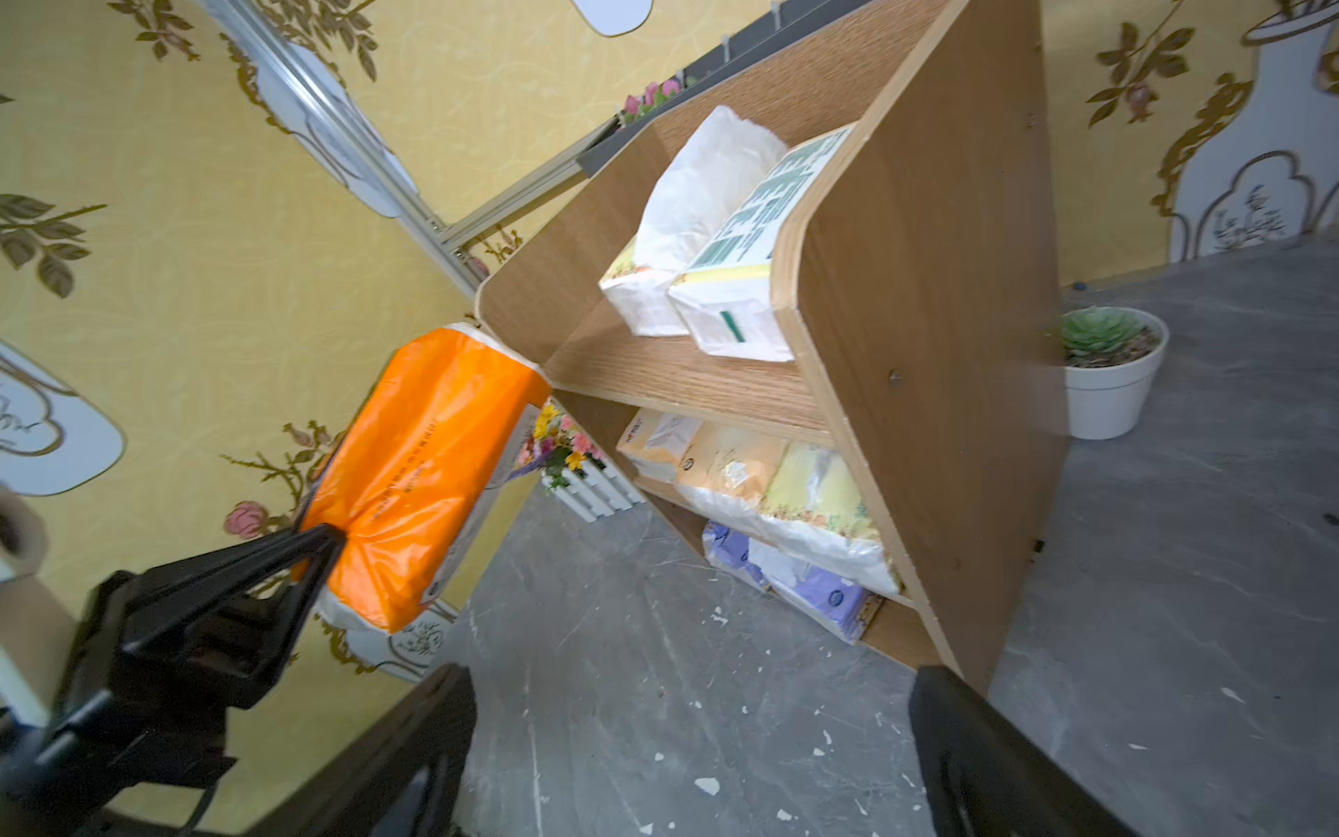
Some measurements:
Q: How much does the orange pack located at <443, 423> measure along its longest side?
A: Around 17.1 centimeters long.
